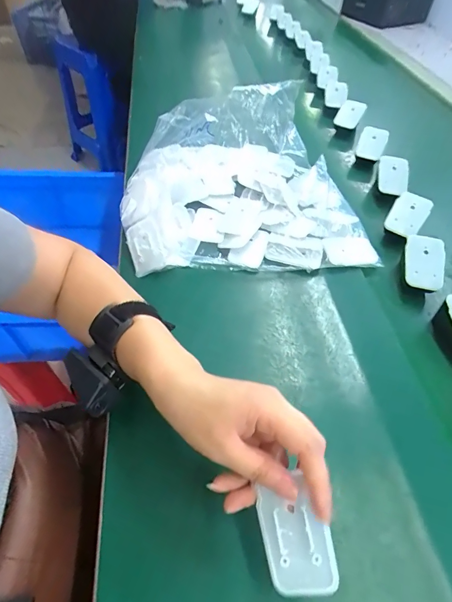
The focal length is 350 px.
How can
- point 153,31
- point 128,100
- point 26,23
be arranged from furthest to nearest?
1. point 26,23
2. point 128,100
3. point 153,31

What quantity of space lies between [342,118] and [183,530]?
757 millimetres

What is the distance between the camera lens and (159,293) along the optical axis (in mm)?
416

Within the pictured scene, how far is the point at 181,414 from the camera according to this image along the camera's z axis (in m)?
0.240

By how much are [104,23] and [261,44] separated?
51.8cm

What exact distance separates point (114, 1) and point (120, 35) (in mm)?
86

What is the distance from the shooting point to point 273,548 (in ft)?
0.757

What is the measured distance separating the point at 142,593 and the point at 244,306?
0.869 ft

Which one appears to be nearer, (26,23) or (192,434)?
(192,434)

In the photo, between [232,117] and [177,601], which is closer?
[177,601]

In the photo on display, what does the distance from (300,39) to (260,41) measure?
27.5cm

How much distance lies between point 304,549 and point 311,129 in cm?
65.5

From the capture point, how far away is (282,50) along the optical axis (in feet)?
2.995

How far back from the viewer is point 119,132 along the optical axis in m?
1.279

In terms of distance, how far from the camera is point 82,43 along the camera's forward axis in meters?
1.167

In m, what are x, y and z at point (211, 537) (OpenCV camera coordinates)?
(-0.011, 0.180, 0.265)

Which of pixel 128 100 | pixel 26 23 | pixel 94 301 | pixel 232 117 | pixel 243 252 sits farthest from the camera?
pixel 26 23

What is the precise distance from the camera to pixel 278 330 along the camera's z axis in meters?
0.376

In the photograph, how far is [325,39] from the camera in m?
0.786

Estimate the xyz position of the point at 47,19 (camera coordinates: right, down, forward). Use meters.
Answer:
(-0.954, -1.507, 1.873)

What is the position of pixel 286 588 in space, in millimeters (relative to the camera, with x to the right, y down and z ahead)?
(39, 182, 221)

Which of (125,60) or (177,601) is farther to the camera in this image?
(125,60)

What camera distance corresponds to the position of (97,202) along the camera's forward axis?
765 mm
